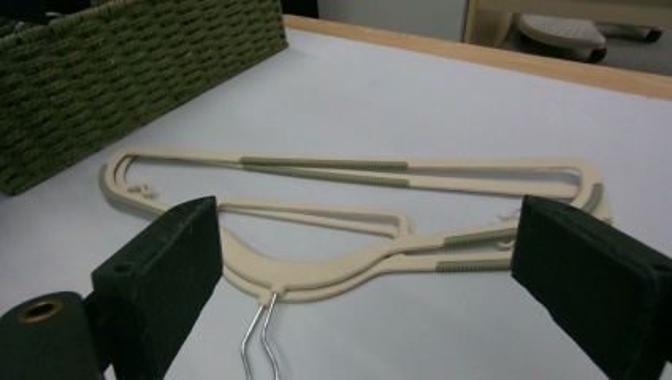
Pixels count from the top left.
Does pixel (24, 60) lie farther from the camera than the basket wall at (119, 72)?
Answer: No.
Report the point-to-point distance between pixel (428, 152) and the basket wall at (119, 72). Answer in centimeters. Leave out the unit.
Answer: 31.2
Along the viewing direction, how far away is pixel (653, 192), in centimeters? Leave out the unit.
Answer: 24.0
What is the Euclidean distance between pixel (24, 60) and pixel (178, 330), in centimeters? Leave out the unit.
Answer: 34.4
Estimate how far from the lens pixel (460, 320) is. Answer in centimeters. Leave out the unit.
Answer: 19.3
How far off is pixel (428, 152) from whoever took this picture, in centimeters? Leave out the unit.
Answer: 29.8
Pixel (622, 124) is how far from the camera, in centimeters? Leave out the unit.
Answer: 29.4
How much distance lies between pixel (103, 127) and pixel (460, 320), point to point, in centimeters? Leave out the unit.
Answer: 37.1
